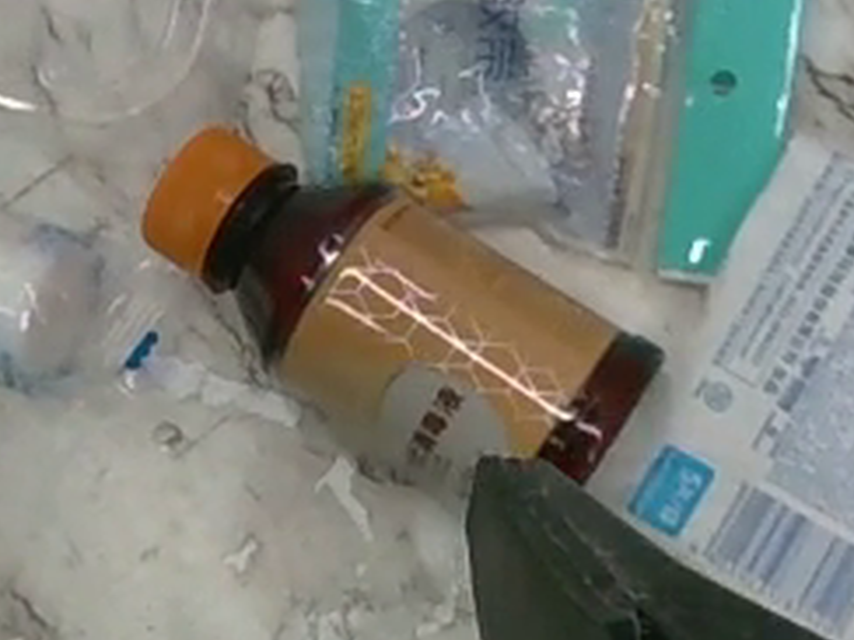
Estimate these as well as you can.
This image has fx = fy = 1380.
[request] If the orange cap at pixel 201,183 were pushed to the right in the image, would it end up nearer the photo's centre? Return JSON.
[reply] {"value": "yes"}
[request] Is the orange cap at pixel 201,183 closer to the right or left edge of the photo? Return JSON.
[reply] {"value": "left"}
